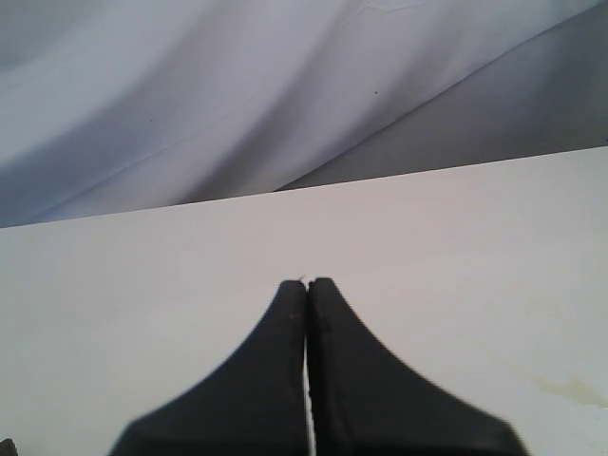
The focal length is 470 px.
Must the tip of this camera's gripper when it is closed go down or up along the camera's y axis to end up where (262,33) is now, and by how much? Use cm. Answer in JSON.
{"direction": "up", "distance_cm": 33.3}

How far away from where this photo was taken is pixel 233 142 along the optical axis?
920 millimetres

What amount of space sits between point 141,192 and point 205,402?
924 mm

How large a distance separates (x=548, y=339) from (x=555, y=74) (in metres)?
0.72

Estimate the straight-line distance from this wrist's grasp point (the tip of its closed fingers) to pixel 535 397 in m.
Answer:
0.27

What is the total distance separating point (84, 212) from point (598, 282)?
86.6 centimetres

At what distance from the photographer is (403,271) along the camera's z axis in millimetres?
458

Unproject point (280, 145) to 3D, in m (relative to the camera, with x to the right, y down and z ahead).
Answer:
(-0.044, -0.124, 0.946)

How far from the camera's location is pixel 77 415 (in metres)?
0.35

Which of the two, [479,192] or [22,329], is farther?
[479,192]

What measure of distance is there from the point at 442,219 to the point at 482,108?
0.52m

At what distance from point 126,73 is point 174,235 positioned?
38.9 cm

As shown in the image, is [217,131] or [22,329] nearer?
[22,329]

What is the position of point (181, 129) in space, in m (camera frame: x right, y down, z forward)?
(-0.229, -0.147, 0.893)

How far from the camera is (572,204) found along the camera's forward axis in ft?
1.71

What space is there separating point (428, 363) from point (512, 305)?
9.8cm

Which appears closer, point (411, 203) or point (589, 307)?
point (589, 307)

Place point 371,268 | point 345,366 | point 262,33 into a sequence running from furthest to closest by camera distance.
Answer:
point 262,33 > point 371,268 > point 345,366

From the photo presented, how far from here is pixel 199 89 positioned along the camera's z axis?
33.74 inches

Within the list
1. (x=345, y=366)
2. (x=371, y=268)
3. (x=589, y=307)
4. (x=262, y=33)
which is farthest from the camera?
(x=262, y=33)

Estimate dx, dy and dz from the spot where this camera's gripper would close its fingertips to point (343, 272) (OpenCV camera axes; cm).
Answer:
(4.0, 3.4, 35.1)

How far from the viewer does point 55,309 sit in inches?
18.69

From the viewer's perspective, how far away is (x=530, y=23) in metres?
0.85

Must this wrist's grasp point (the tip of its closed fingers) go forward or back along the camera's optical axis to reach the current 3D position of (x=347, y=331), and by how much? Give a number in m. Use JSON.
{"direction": "back", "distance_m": 0.030}

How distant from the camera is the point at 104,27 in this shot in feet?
2.52

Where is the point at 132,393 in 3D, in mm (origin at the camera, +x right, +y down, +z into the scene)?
(-132, 145, 366)

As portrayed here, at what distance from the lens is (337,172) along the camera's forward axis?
100.5cm
